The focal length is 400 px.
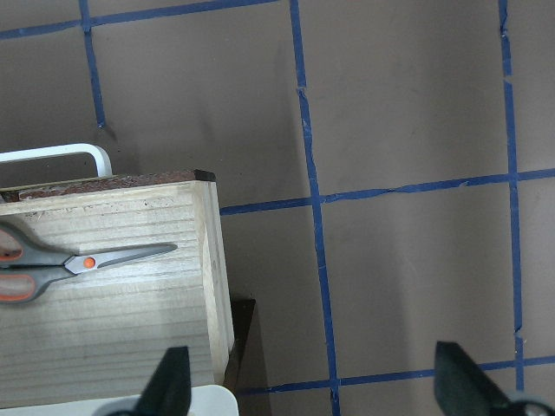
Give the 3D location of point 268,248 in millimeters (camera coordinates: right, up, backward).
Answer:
(-14, -50, -499)

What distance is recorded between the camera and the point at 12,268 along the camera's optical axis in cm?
38.1

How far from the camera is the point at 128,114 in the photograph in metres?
0.481

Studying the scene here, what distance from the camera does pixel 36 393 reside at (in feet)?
1.289

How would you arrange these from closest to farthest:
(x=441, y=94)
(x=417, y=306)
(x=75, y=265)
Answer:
(x=75, y=265) < (x=441, y=94) < (x=417, y=306)

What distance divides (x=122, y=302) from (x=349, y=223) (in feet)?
0.881

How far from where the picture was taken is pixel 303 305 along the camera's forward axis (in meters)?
0.508

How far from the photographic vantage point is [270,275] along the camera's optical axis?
0.504m

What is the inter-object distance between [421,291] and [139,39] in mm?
455

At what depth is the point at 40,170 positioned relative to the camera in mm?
491

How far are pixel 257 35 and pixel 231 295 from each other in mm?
315

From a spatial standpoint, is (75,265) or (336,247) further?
(336,247)

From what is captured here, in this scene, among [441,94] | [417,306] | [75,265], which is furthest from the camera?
[417,306]

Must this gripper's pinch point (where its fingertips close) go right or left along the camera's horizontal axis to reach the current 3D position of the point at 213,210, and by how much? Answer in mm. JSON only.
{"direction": "left", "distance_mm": 70}

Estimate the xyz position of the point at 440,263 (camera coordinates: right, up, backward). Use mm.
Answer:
(198, -69, -498)

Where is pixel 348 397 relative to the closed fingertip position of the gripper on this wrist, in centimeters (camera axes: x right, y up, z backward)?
(7.8, -18.8, -36.3)

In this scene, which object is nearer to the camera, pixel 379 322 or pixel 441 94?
pixel 441 94

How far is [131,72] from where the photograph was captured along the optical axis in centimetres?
47.4

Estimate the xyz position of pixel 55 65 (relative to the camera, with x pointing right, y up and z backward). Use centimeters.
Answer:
(-26.5, 16.9, -47.5)

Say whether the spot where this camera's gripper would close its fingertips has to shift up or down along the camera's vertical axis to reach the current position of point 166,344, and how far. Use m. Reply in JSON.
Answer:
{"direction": "down", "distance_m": 0.073}

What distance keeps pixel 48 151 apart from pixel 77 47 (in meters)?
0.197

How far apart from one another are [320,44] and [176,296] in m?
0.321

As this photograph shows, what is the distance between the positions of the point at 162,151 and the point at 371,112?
0.832 feet

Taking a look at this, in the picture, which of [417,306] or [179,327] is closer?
[179,327]

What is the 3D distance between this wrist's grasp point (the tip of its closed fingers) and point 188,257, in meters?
0.239

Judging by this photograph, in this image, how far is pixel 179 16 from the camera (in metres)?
0.465

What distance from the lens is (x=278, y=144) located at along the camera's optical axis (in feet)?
1.583
